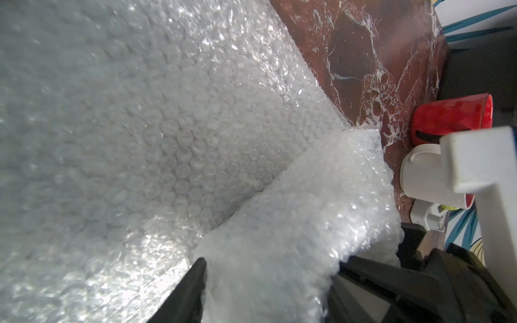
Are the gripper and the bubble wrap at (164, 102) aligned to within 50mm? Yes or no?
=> no
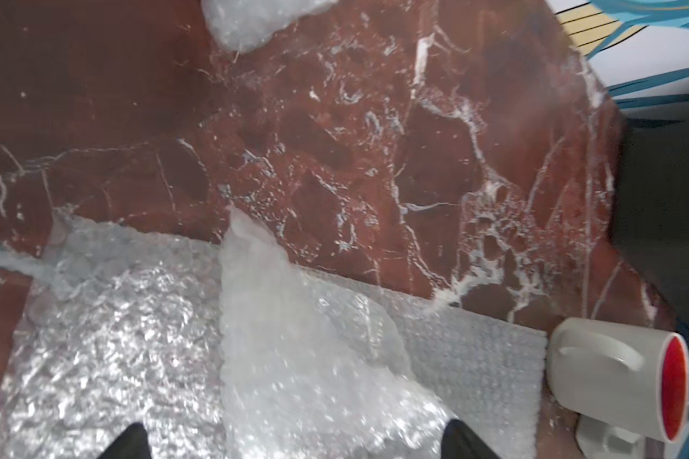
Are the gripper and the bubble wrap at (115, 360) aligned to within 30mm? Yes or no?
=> no
